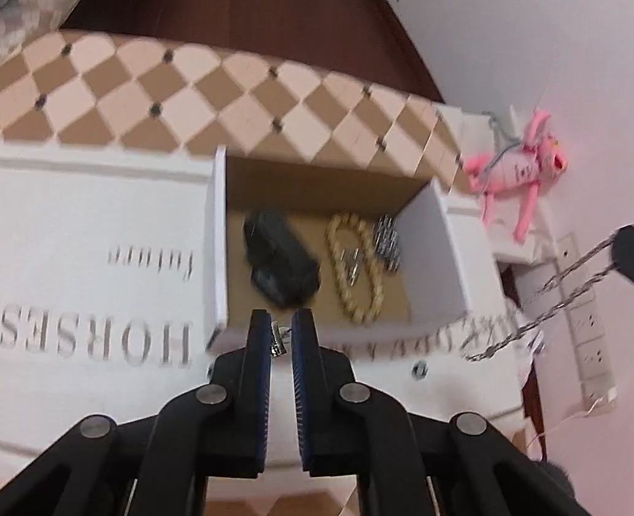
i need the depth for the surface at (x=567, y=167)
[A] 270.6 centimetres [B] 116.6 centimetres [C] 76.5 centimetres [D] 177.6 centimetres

C

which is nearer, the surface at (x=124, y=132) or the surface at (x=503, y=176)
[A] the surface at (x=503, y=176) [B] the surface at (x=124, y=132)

B

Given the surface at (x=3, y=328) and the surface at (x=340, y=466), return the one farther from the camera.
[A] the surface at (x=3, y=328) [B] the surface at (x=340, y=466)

A

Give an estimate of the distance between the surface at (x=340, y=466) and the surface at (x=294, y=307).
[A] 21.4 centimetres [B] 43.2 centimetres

A

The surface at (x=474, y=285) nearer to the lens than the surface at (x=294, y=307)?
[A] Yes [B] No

B

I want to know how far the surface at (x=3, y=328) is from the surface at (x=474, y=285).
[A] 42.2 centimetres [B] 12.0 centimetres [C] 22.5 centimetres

A

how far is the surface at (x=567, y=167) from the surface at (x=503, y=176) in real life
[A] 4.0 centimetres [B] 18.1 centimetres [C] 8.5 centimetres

B

